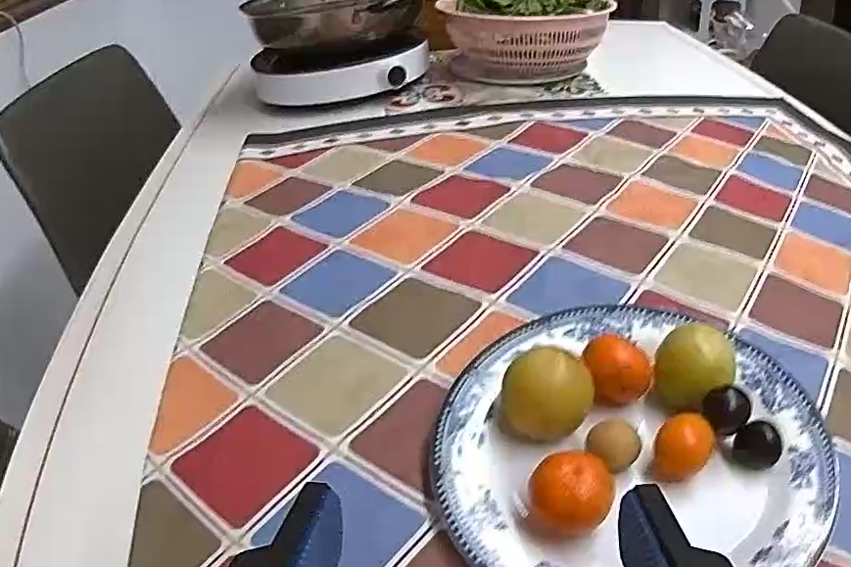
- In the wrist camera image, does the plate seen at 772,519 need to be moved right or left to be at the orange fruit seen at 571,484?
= left
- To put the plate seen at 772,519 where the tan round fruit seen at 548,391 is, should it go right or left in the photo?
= left
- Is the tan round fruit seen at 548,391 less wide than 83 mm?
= yes
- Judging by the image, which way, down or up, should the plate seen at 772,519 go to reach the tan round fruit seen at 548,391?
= up
